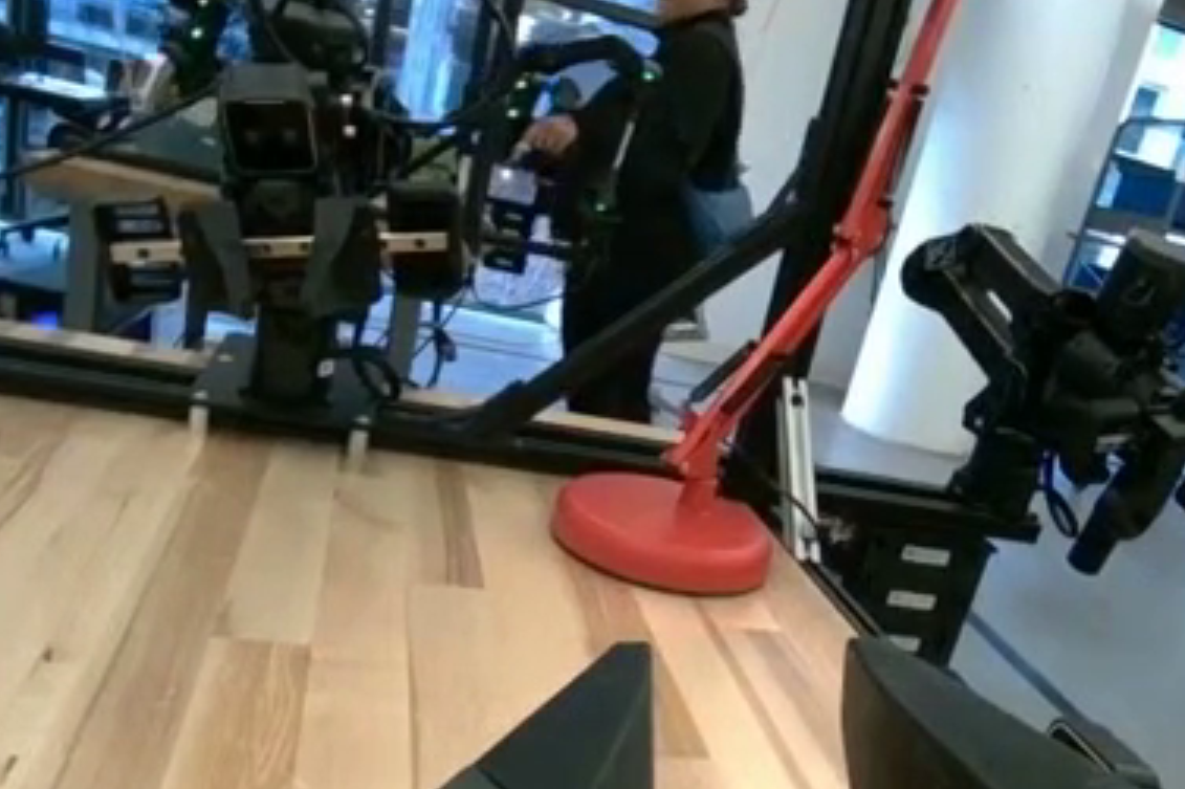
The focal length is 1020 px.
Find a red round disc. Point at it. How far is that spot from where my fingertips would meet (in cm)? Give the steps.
Where the fingertips would meet: pixel (761, 689), depth ≈ 11.0 cm
Red round disc: pixel (683, 545), depth ≈ 63.7 cm
Ahead = object depth - fingertip depth = 63.7 - 11.0 = 52.7 cm
Right of the fingertips ≈ 0.1 cm
Down from the fingertips ≈ 0.2 cm
Straight-line distance = sqrt(ahead^2 + right^2 + down^2) = sqrt(52.7^2 + 0.1^2 + 0.2^2) = 52.7 cm
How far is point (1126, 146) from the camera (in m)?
4.55
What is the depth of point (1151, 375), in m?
0.82
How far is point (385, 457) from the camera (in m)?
0.73
